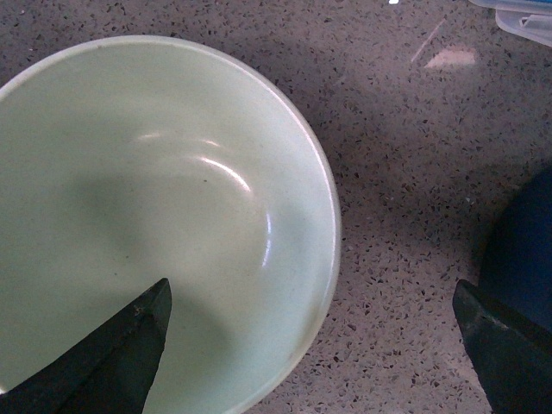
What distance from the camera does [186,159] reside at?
16.0 centimetres

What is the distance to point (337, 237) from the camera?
111 millimetres

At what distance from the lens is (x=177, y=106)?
0.14 metres

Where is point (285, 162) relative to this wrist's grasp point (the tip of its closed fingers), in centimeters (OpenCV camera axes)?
(-0.4, -4.1, 3.1)

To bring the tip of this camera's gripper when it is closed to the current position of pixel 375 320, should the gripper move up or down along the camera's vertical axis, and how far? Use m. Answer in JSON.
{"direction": "down", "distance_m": 0.031}

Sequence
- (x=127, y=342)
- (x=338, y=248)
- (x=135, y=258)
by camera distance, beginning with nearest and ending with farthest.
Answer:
(x=127, y=342) < (x=338, y=248) < (x=135, y=258)

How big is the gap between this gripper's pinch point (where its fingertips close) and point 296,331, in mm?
25

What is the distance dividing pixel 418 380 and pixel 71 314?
160mm

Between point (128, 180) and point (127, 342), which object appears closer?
point (127, 342)

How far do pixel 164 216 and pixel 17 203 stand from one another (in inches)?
2.25

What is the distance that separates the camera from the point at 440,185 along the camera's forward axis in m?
0.17

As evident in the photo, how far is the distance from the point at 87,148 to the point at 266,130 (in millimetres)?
77

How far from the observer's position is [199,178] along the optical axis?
6.44 inches

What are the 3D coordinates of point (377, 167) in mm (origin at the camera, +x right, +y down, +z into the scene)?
(50, -21, 170)

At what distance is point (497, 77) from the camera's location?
17.1 centimetres

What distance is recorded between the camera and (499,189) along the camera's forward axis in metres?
0.17

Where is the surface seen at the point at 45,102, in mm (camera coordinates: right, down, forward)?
(-81, -38, 118)

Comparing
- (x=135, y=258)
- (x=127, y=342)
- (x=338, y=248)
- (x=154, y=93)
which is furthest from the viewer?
(x=135, y=258)

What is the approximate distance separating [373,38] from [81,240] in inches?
6.71

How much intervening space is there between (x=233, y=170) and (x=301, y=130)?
0.192 feet

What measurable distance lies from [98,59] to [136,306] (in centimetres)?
8.4

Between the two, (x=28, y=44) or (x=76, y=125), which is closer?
(x=76, y=125)

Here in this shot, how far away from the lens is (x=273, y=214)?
16.1 centimetres

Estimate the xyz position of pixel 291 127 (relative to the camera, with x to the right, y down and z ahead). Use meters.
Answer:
(0.005, -0.028, 0.114)

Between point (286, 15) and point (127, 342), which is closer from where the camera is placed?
point (127, 342)

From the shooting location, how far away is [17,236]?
5.09 inches

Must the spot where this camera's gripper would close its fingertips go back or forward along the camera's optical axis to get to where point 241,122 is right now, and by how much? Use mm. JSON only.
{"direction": "forward", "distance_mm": 34}
